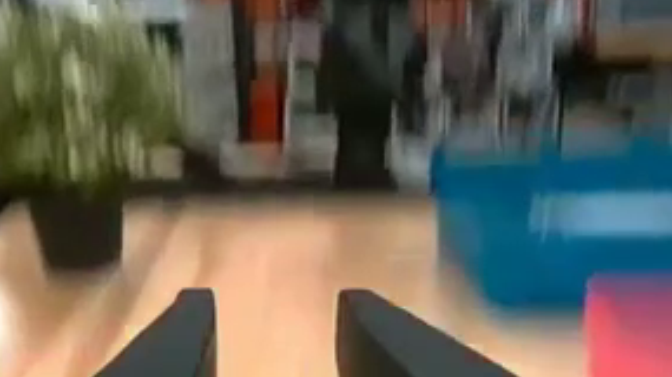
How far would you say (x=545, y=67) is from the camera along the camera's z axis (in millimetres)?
2531

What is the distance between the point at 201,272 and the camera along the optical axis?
62.2cm

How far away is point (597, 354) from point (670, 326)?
39 millimetres

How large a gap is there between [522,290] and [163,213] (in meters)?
0.376

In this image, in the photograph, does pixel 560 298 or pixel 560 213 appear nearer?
pixel 560 298

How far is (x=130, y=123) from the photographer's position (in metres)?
0.546

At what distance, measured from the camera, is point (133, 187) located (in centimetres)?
80.7

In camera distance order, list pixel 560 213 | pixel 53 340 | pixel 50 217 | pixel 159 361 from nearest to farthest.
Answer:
pixel 159 361
pixel 53 340
pixel 50 217
pixel 560 213

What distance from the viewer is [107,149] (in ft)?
1.737

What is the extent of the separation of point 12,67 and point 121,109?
0.085 m

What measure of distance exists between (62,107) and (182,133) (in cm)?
10.1

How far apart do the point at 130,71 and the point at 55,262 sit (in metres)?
0.174

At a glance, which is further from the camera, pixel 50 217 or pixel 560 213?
pixel 560 213

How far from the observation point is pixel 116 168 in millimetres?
539

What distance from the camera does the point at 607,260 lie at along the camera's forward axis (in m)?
0.520

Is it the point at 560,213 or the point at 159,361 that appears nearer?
the point at 159,361

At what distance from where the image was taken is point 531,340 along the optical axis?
0.512 metres

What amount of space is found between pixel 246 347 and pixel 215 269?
134mm

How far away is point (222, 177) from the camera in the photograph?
0.800 metres

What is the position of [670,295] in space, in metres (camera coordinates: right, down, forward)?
(0.171, 0.056, 0.433)

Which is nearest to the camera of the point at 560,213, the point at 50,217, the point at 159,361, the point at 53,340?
the point at 159,361

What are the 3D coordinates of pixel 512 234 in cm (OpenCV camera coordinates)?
(11.0, 3.0, 51.8)

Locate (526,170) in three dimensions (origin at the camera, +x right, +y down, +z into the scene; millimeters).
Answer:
(158, -15, 689)
